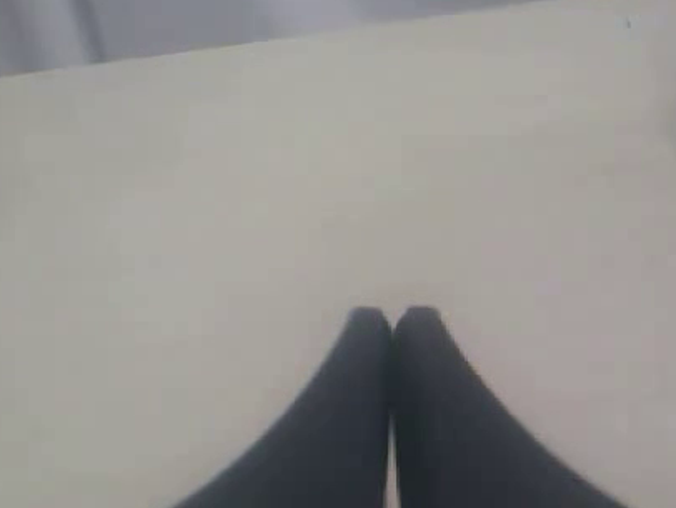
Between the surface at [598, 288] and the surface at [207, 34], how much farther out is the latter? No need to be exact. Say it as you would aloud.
thirty-three centimetres
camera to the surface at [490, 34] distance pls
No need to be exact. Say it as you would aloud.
sixty-four centimetres
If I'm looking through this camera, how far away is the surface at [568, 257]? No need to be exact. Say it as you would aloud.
forty-two centimetres
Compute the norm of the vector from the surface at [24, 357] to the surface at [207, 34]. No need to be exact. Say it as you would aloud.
thirty-nine centimetres
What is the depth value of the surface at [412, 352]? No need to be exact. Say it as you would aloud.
ten centimetres
